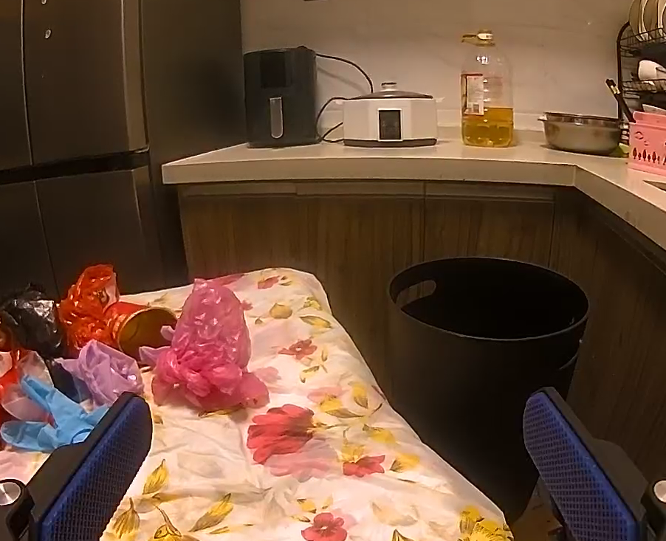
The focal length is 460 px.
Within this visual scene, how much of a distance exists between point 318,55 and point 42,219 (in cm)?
101.9

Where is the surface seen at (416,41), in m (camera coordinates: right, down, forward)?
(0.276, -0.756, 1.356)

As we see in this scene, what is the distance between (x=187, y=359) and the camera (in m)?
0.396

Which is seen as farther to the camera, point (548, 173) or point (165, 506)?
point (548, 173)

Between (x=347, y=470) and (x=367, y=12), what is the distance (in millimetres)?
1446

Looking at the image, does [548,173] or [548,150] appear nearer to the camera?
[548,173]

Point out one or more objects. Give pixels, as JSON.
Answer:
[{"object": "black bin", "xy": [484, 336]}]

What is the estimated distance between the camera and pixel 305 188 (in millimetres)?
1037

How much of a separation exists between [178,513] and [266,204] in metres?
0.847

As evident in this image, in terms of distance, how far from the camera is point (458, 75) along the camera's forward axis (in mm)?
1365

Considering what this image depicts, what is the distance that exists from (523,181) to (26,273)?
138.0cm

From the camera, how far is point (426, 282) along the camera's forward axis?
1.872ft

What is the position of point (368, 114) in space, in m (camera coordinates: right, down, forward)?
(0.095, -0.418, 1.167)

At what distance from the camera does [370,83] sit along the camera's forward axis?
4.657 feet

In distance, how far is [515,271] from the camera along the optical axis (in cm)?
55.3

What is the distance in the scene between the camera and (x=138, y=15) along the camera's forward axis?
885 mm

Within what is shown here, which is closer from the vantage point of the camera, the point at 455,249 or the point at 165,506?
the point at 165,506

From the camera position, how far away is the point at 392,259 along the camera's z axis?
1.048 metres
